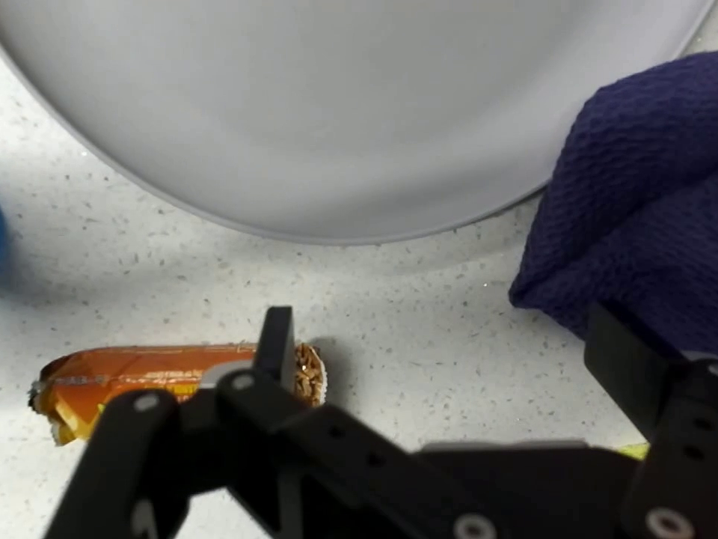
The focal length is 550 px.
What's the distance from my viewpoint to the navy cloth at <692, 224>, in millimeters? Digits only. 198
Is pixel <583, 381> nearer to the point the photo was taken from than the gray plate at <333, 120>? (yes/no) no
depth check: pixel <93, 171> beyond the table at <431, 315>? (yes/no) no
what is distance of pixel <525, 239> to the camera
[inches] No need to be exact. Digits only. 9
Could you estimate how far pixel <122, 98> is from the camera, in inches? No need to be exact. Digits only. 8
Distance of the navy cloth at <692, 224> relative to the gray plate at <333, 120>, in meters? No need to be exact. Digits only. 0.13
